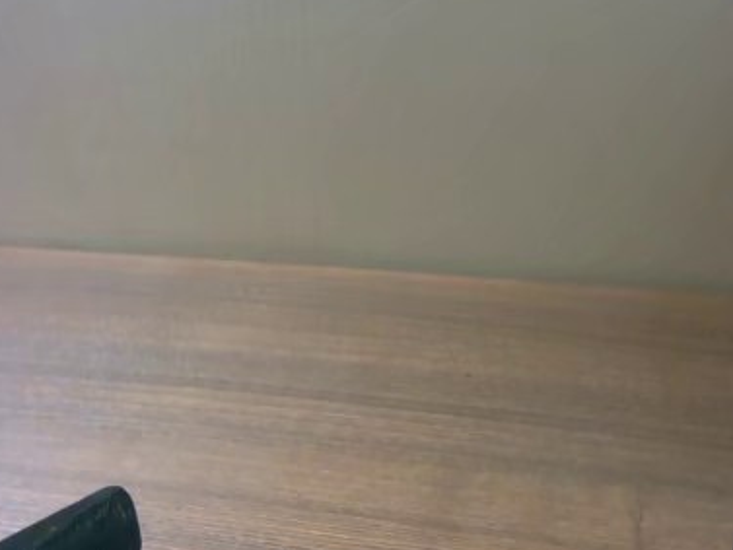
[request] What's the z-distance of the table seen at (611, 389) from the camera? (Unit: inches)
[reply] approximately 16.9 in
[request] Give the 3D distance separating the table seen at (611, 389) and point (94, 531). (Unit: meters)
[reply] approximately 0.403 m
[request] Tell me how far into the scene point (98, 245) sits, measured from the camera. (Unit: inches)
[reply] approximately 29.3 in
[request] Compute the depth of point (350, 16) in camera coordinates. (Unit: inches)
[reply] approximately 22.3 in
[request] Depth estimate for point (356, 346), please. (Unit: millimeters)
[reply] approximately 507 mm
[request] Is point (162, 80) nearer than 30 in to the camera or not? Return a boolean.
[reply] true
